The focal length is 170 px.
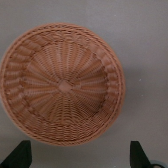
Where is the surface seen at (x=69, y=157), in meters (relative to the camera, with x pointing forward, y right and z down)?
(0.497, -0.042, 0.220)

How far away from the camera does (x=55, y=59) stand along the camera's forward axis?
1.382 feet

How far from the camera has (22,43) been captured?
1.251 ft

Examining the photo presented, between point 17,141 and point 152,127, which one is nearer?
point 152,127

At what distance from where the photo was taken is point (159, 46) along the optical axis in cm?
41.4

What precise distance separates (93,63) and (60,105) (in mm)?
137

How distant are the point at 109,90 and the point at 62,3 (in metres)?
0.235

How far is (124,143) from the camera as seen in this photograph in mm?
478

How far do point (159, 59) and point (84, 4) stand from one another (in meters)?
0.231

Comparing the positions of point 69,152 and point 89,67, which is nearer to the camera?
point 89,67

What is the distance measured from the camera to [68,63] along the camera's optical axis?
16.54 inches

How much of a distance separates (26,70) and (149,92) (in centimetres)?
32.4

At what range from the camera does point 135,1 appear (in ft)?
1.296

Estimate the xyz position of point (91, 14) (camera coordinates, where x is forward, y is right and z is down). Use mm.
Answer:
(406, 18, -165)

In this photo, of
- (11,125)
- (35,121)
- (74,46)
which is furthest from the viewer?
(11,125)

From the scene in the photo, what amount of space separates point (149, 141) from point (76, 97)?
9.91 inches

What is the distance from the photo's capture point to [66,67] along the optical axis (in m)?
0.422

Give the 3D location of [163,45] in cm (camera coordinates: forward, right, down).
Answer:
(41.3, 20.1, -9.7)

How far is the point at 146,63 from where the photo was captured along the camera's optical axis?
42.5 centimetres

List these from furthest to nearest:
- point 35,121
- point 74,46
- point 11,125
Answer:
1. point 11,125
2. point 35,121
3. point 74,46

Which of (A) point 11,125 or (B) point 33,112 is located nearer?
(B) point 33,112

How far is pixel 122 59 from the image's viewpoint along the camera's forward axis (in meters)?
0.426

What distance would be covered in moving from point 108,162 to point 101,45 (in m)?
0.347
